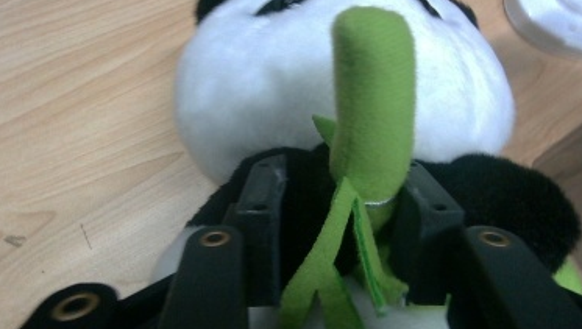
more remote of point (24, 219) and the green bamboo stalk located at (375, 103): Point (24, 219)
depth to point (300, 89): 12 cm
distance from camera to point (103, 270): 17 cm
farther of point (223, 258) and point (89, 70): Point (89, 70)
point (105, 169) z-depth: 19 cm
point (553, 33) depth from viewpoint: 24 cm
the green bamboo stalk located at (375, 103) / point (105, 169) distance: 17 cm
